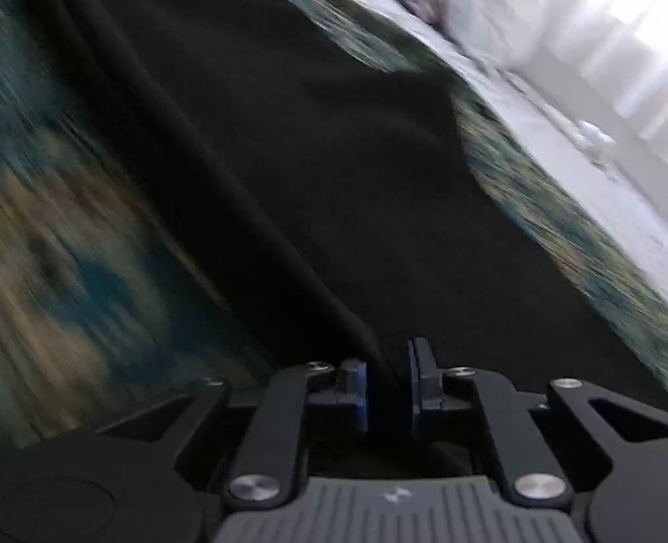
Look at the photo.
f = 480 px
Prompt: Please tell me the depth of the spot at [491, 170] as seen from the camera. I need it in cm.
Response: That's 42.3 centimetres.

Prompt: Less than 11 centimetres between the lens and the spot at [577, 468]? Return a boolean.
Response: True

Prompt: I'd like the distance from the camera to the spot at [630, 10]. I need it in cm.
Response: The camera is 128.3 centimetres from the spot at [630, 10].

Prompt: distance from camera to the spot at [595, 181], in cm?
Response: The spot at [595, 181] sits about 87.0 centimetres away.

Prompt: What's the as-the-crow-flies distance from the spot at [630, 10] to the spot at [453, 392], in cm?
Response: The distance is about 179.5 centimetres.

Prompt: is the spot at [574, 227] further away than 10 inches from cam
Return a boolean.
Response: True

